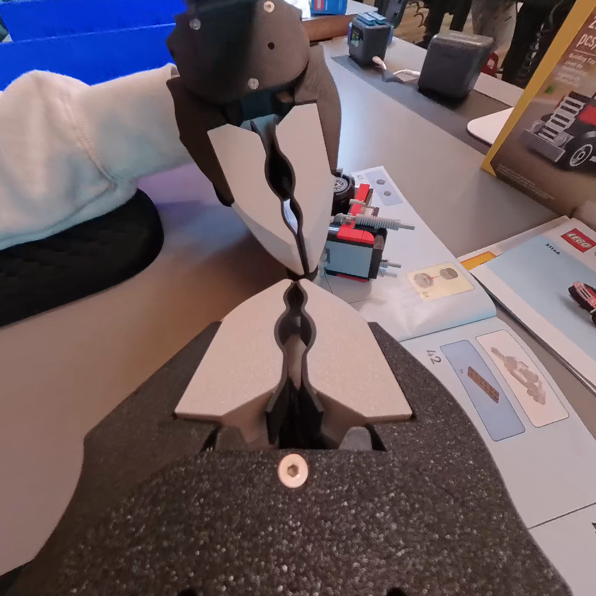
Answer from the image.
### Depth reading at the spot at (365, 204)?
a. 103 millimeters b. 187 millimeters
b

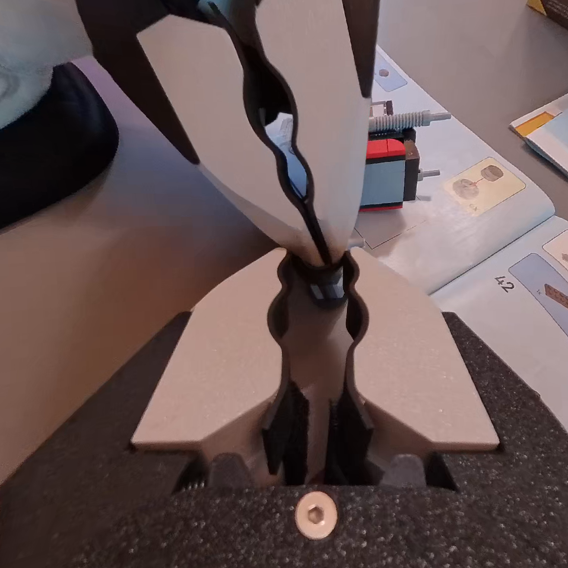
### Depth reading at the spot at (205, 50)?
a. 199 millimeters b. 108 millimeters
b

